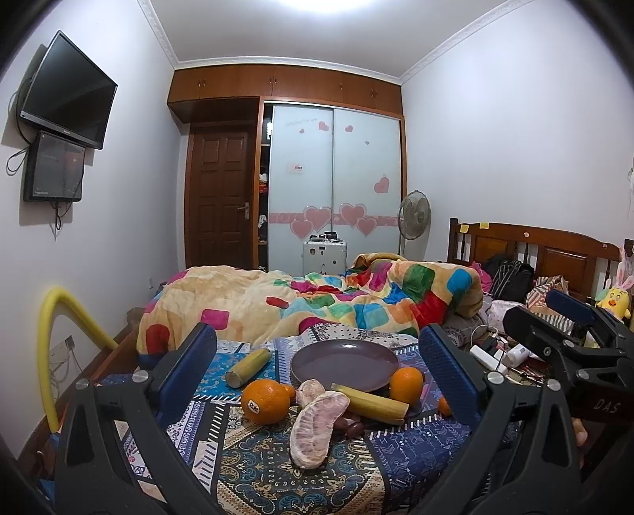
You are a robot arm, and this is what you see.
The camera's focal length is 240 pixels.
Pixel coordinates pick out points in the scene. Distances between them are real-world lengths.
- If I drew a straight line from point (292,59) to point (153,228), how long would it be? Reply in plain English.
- The distance separating point (292,59) and point (153,228) is roughly 2.25 m.
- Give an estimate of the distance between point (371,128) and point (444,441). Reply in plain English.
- The distance separating point (371,128) and point (444,441) is roughly 2.65 m.
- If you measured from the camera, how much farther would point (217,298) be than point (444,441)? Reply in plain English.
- Seen from the camera, point (217,298) lies further off than point (444,441) by about 0.58 m.
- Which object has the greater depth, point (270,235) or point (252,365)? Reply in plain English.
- Between point (270,235) and point (252,365), the greater distance from the camera belongs to point (270,235).
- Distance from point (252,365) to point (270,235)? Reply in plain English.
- As the crow flies, point (270,235) to point (252,365) is 1.96 m.
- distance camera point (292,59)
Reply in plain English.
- The depth at point (292,59) is 1.95 m.
